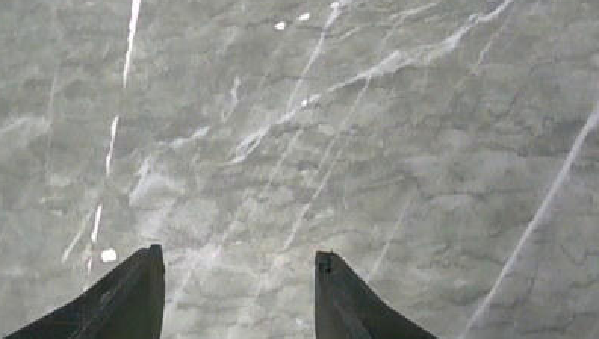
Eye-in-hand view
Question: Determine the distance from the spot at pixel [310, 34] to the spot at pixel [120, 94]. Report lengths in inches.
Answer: 3.5 inches

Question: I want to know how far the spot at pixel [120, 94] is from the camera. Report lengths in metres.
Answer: 0.290 metres

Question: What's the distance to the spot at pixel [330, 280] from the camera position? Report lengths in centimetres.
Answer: 12.3 centimetres

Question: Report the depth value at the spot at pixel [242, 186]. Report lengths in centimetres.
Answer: 26.9 centimetres

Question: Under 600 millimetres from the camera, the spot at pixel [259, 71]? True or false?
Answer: true

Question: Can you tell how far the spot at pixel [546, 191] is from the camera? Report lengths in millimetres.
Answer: 242 millimetres

